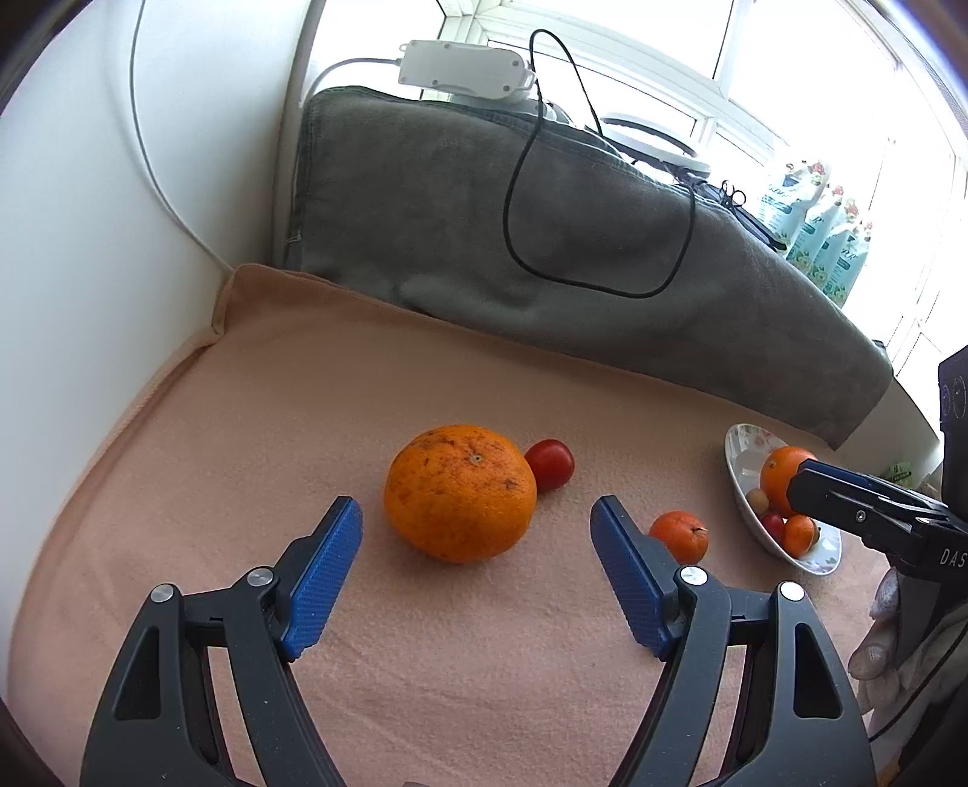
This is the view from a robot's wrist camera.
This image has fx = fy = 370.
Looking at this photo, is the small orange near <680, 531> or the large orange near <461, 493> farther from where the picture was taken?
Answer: the small orange
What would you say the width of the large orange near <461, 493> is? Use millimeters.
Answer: approx. 67 millimeters
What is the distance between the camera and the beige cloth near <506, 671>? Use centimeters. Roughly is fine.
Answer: approx. 13 centimeters
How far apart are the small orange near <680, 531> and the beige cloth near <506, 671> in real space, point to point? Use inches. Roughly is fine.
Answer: approx. 5 inches
